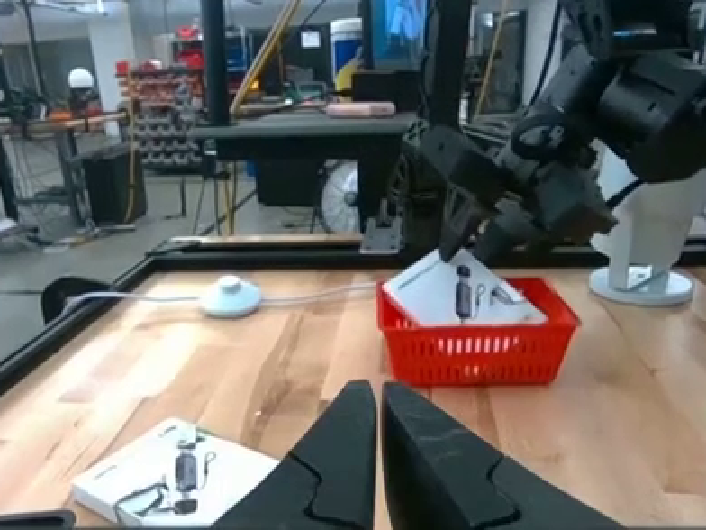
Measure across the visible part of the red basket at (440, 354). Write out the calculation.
Physical size ≈ 15.2 cm
Edges: (385, 334), (575, 329)
Size in pixels = sqrt((575 - 385)^2 + (334 - 329)^2) = 190 px
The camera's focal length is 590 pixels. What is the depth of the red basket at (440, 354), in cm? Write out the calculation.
Depth = focal length * physical size / size in pixels = 590 * 15.2 / 190 = 47.2 cm
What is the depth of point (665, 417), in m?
0.434
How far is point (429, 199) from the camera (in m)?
0.729
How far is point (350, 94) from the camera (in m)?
1.294
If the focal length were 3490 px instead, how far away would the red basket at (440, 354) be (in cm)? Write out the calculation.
Depth = focal length * physical size / size in pixels = 3490 * 15.2 / 190 = 279.2 cm
